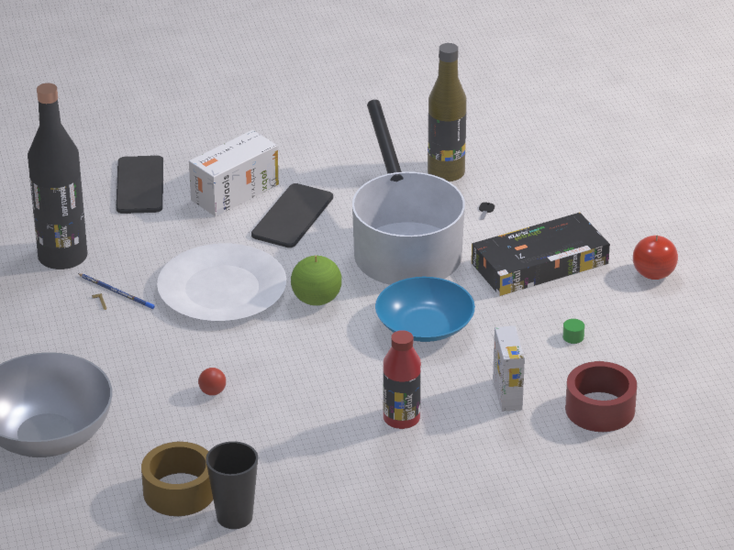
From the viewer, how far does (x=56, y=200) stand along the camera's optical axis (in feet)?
12.138

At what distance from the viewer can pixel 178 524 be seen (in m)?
3.318

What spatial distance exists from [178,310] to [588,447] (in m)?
0.655

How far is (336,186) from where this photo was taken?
3.951m

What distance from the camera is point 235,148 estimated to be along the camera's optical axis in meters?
3.902

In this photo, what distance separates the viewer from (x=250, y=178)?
153.55 inches

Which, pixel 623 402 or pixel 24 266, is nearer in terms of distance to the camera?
pixel 623 402

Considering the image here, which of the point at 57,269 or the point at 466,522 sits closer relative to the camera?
the point at 466,522

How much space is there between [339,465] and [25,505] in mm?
429

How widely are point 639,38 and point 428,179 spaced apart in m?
0.678

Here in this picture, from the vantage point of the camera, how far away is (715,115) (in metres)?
4.114

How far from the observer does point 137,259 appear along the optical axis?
3.796 m

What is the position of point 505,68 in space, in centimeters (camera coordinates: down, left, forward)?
(-35.2, -23.5, 423.2)

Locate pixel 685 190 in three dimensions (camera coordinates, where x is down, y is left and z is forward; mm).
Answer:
(-134, -505, 3940)

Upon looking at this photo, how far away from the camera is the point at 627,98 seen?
4.155 meters

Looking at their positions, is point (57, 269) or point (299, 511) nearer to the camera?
point (299, 511)

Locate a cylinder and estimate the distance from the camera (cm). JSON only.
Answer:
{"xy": [573, 331], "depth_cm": 361.3}

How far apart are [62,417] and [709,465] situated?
90.2 centimetres
